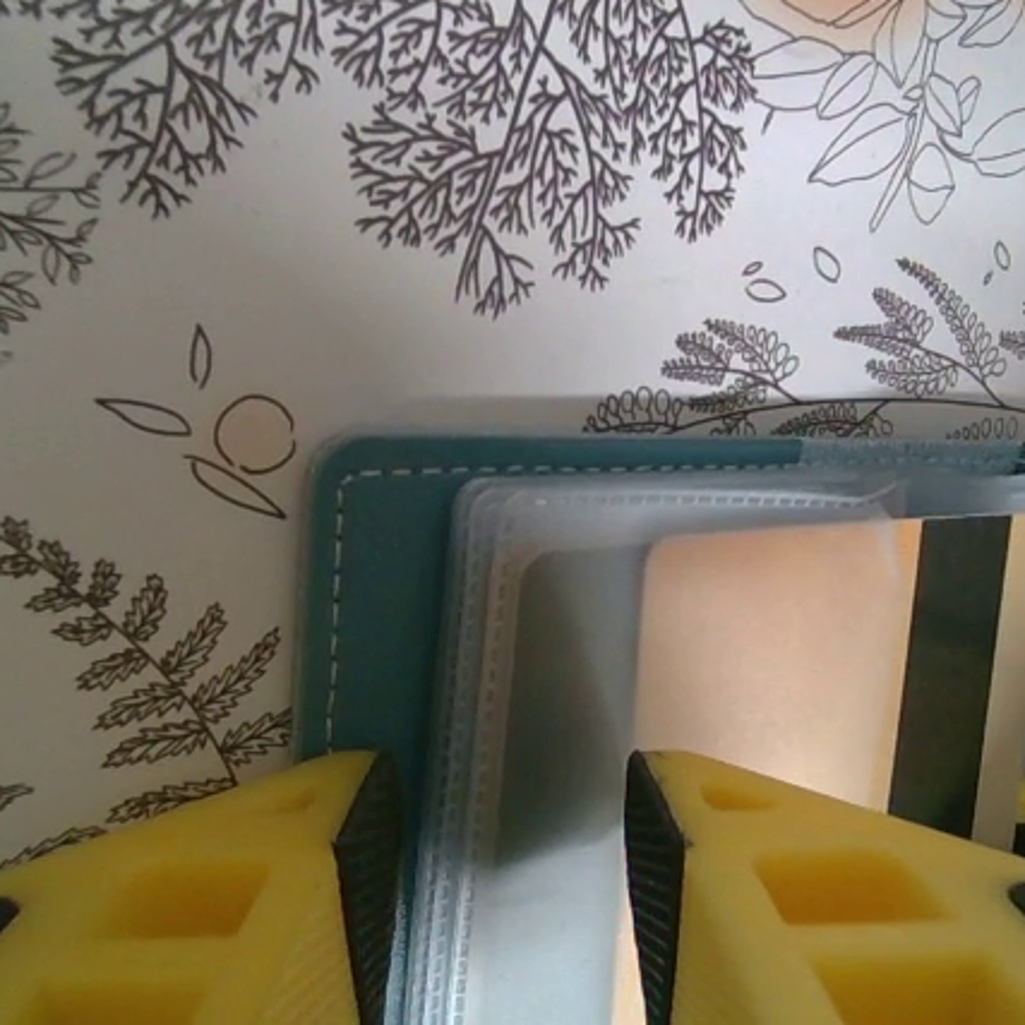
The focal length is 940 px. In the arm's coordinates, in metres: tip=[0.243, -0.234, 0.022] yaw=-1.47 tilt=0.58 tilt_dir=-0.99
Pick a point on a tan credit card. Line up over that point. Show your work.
Tan credit card: pixel (774, 642)
Spot straight below the gripper: (505, 787)
Gap right in the picture ≈ 0.035 m
Gap up in the picture ≈ 0.009 m
Picture right, in the arm's axes = (cos(yaw), sin(yaw)) = (cos(-1.47), sin(-1.47)) = (0.101, -0.995)
Picture up, in the arm's axes = (-sin(yaw), cos(yaw)) = (0.995, 0.101)
Move = gap right · picture right + gap up · picture up = 0.035 · (0.101, -0.995) + 0.009 · (0.995, 0.101) = (0.012, -0.034) m
Target = tip + move = (0.243, -0.234) + (0.012, -0.034) = (0.255, -0.268) m
Length of the move = √(0.012² + (-0.034)²) = 0.036 m
Lined up already (within 0.02 m)? 0.036 ≥ 0.02, so no
